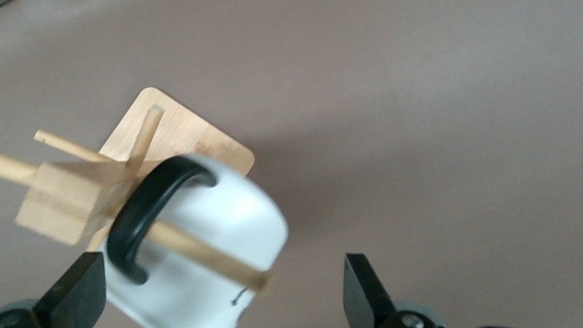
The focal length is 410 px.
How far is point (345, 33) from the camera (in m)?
0.53
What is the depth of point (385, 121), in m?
0.52
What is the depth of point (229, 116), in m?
0.51
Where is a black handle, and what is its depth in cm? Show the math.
Location: (171, 174)
Edges: (117, 267), (193, 161)
Apparent size = sqrt((193 - 117)^2 + (267 - 161)^2) = 130 px
Real size: about 5.7 cm
Depth = focal length * real size / apparent size = 410 * 5.7 / 130 = 18.0 cm
